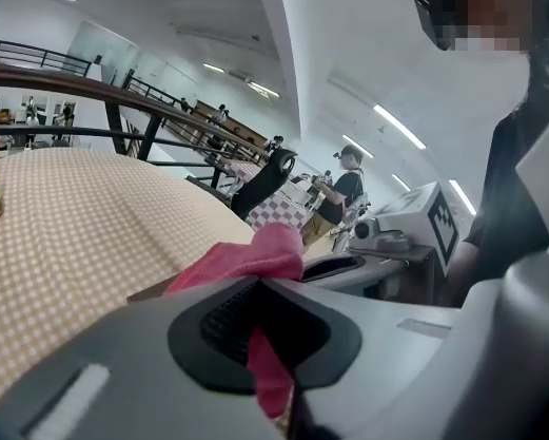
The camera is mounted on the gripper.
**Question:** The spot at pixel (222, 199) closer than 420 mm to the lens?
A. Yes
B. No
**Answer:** B

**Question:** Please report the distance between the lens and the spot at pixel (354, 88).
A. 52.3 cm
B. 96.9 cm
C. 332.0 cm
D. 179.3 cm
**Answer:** C

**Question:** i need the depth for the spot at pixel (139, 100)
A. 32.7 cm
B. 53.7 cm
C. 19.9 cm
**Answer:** B

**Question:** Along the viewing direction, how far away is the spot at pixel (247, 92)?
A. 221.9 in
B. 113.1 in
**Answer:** A

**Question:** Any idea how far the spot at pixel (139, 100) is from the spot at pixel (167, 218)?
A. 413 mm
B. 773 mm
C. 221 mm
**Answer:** B

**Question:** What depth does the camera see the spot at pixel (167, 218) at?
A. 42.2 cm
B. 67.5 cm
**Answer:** A

